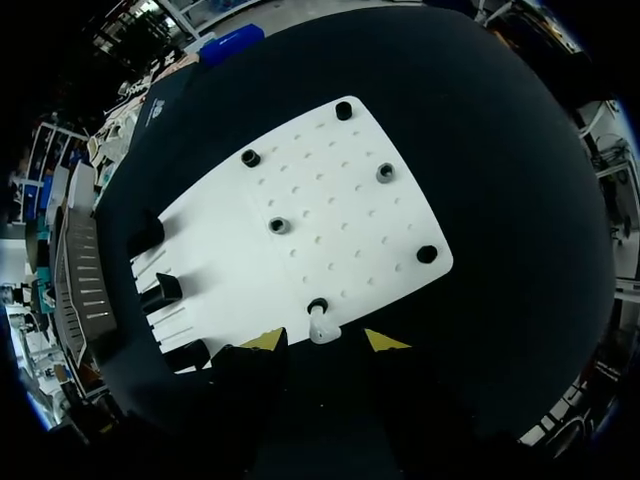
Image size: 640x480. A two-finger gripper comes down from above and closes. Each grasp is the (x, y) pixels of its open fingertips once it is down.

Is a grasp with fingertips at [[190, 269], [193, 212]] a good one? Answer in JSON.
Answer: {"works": false, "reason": "finger_hits_object"}

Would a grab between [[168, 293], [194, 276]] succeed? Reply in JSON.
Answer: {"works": true}

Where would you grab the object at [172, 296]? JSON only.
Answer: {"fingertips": [[182, 258], [184, 311]]}

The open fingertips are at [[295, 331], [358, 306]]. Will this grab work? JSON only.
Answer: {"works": true}

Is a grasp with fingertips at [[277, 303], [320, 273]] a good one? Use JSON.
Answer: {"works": false, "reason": "misses"}

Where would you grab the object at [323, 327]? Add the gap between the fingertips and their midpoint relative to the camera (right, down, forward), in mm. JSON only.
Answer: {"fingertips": [[300, 331], [346, 301]], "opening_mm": 39, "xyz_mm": [-1, 44, 136]}

